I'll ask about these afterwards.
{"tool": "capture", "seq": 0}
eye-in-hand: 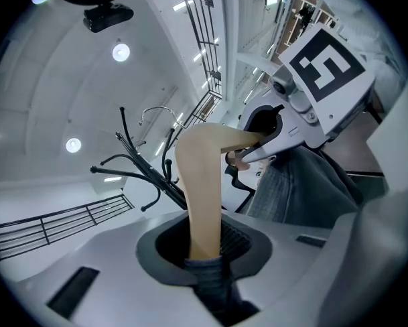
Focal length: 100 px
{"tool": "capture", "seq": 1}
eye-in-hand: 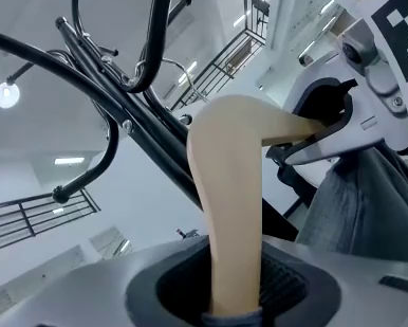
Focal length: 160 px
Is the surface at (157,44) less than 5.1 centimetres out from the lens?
No

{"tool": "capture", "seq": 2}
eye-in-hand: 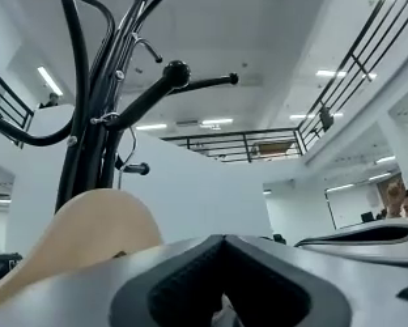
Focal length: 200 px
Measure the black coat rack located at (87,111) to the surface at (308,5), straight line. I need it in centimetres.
Roughly 485.6 centimetres

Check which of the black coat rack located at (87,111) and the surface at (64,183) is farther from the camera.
The black coat rack located at (87,111)

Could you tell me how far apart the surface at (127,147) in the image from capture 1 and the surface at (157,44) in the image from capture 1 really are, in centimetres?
Roughly 319.6 centimetres

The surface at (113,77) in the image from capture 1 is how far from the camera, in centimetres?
Roughly 15.5 centimetres

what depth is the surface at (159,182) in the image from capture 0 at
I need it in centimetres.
Roughly 35.5 centimetres

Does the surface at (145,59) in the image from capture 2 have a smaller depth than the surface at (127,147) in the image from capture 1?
No

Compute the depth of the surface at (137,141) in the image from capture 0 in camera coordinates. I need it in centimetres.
Roughly 488.5 centimetres

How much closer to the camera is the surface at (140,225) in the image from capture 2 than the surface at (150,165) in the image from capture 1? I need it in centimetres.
263.7 centimetres

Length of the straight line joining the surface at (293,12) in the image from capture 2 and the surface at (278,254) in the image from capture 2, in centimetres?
Roughly 489.6 centimetres

